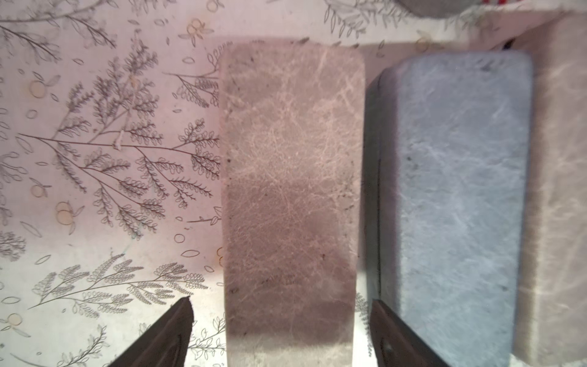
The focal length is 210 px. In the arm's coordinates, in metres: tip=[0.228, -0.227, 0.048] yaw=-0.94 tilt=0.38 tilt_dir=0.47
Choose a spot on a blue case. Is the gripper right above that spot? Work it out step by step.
Blue case: pixel (461, 190)
Going straight down, the gripper lands at: (285, 297)
Offset right in the image: about 0.083 m
Offset up in the image: about 0.049 m
Image right, in the arm's axes = (cos(yaw), sin(yaw)) = (cos(-0.94), sin(-0.94)) = (0.590, -0.808)
Image up, in the arm's axes = (-sin(yaw), cos(yaw)) = (0.808, 0.590)
Move = offset right * image right + offset up * image up = 0.083 * (0.590, -0.808) + 0.049 * (0.808, 0.590) = (0.089, -0.038) m
New position = tip + move = (0.228, -0.227) + (0.089, -0.038) = (0.317, -0.265) m
Length of the move = sqrt(0.089^2 + (-0.038)^2) = 0.097 m
Lined up (within 0.02 m)? 0.097 >= 0.02, so no
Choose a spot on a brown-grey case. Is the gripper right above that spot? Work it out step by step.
Brown-grey case: pixel (289, 190)
Going straight down, the gripper lands at: (285, 297)
Offset right in the image: about 0.002 m
Offset up in the image: about 0.050 m
Image right, in the arm's axes = (cos(yaw), sin(yaw)) = (cos(-0.94), sin(-0.94)) = (0.590, -0.808)
Image up, in the arm's axes = (-sin(yaw), cos(yaw)) = (0.808, 0.590)
Move = offset right * image right + offset up * image up = 0.002 * (0.590, -0.808) + 0.050 * (0.808, 0.590) = (0.042, 0.028) m
New position = tip + move = (0.228, -0.227) + (0.042, 0.028) = (0.270, -0.199) m
Length of the move = sqrt(0.042^2 + 0.028^2) = 0.050 m
Lined up (within 0.02 m)? 0.050 >= 0.02, so no
